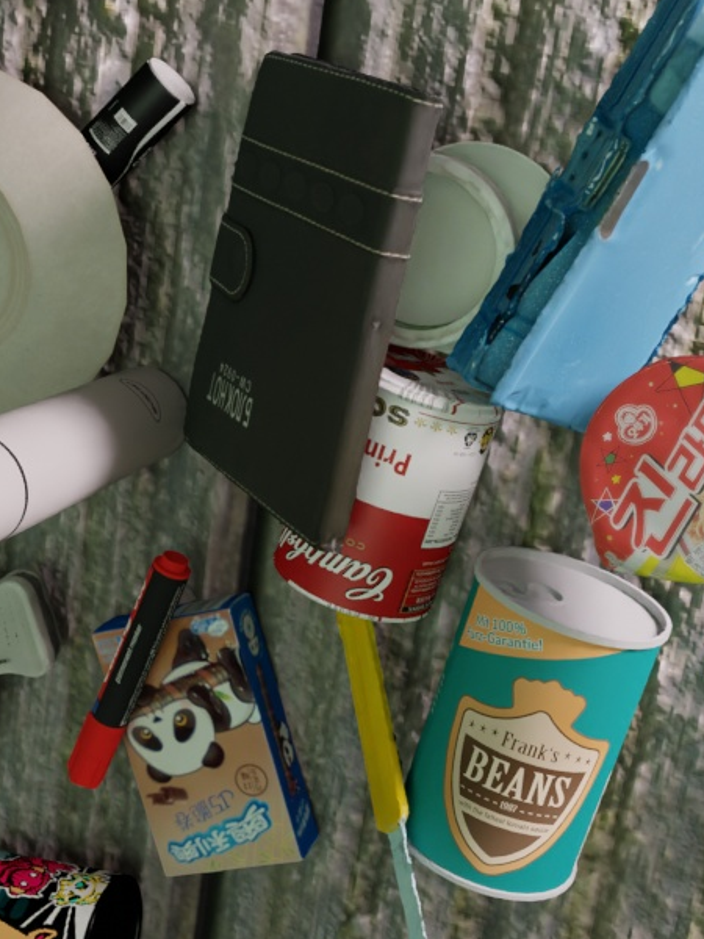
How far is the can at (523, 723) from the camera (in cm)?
71.8
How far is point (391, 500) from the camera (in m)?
0.672
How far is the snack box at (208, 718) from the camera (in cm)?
80.5
